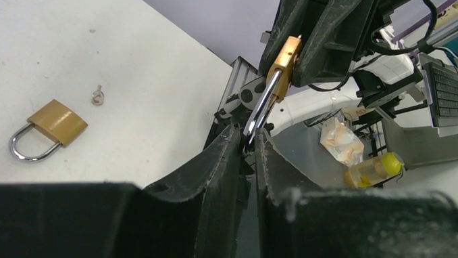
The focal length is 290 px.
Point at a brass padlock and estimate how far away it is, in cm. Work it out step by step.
Location: (56, 122)
Opposite edges: (31, 116), (57, 149)
Size in pixels = √((57 − 31)² + (149 − 116)²) = 42 px
Physical size ≈ 6.2 cm
Distance from the camera = focal length × physical size / size in pixels = 290 × 6.2 / 42 = 42.8 cm
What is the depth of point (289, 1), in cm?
18.6
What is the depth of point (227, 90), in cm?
77.1
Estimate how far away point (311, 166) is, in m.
0.842
